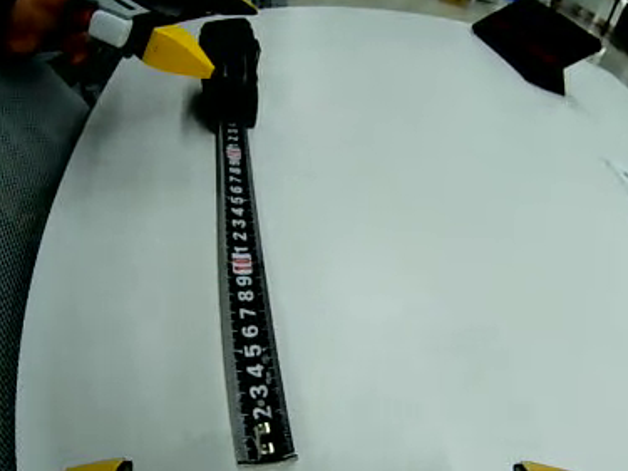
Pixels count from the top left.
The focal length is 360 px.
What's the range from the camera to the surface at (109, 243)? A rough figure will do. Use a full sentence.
From where the picture was taken, the surface at (109, 243) is about 20 centimetres away.
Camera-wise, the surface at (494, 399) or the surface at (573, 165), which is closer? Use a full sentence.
Between the surface at (573, 165) and the surface at (494, 399), the nearer to the camera turns out to be the surface at (494, 399).
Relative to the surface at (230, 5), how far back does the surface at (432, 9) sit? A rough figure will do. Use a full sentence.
The extra depth of the surface at (432, 9) over the surface at (230, 5) is 256 centimetres.
